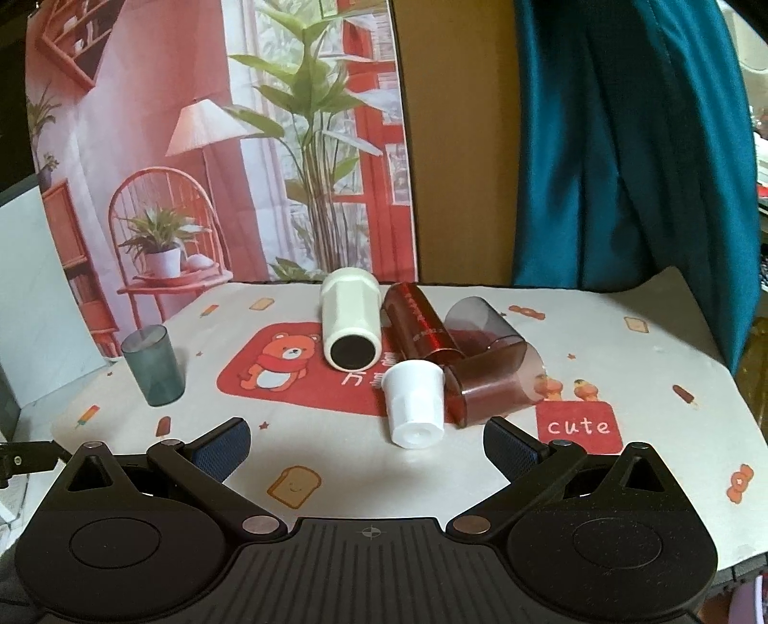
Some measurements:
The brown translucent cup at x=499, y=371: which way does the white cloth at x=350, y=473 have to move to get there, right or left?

Right

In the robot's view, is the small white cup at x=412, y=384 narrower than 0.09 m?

Yes

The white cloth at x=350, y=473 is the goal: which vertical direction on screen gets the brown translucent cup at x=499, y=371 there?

Down

